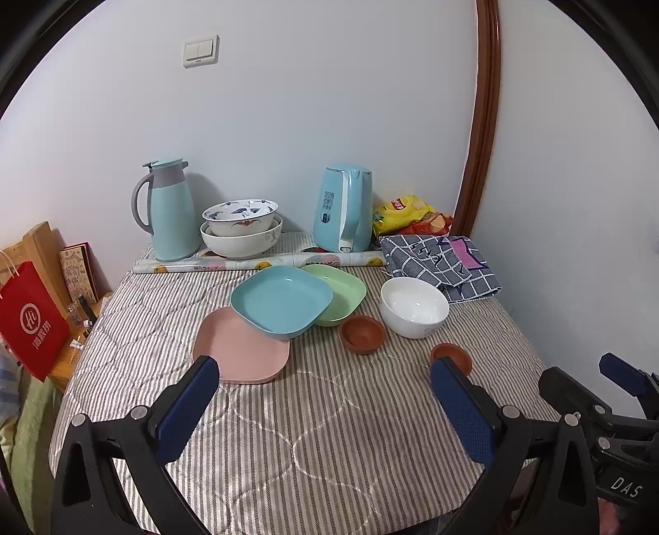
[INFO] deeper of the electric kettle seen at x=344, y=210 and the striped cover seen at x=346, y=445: electric kettle
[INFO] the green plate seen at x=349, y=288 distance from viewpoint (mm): 485
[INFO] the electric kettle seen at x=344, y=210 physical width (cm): 13
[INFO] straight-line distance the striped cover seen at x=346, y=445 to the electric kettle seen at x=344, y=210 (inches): 17
